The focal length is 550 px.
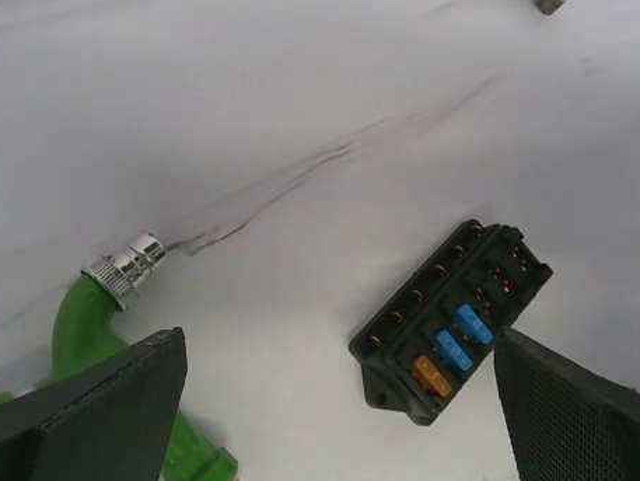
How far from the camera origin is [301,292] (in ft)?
0.81

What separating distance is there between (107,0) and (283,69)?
8.2cm

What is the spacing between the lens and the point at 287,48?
270 mm

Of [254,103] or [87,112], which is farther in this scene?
[254,103]

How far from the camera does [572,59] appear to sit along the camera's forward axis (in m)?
0.33

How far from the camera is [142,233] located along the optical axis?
0.22m

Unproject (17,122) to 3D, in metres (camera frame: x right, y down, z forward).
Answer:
(-0.121, -0.047, 0.224)

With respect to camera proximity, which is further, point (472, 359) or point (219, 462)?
point (472, 359)

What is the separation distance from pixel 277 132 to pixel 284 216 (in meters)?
0.04

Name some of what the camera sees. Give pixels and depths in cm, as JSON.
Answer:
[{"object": "fuse box", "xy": [451, 321], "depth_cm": 23.3}]

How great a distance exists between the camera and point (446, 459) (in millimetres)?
250

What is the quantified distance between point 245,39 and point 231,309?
12.7 centimetres

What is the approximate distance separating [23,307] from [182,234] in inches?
2.62

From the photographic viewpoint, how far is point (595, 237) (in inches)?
12.08

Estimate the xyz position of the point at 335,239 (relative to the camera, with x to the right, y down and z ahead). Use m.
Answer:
(0.007, 0.000, 0.257)

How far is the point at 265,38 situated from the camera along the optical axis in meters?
0.27

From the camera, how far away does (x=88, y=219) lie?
225 millimetres

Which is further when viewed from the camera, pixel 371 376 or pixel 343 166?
pixel 343 166
